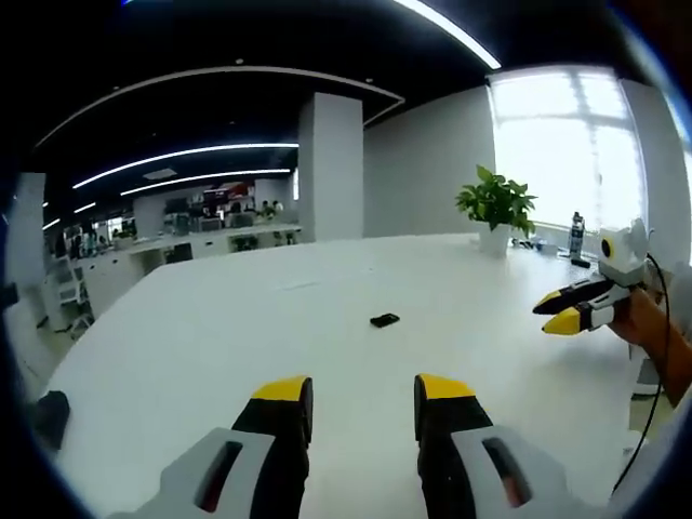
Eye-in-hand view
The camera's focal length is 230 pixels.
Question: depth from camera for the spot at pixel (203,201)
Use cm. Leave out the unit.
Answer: 420.7

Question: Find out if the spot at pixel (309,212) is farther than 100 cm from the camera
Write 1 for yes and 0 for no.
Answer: 1

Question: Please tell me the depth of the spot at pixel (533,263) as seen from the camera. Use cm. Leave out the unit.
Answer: 65.7

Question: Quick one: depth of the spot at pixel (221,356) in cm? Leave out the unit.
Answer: 20.0

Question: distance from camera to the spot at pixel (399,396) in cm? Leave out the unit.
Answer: 16.8

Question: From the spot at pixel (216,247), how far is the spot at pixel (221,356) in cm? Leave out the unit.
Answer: 214.7

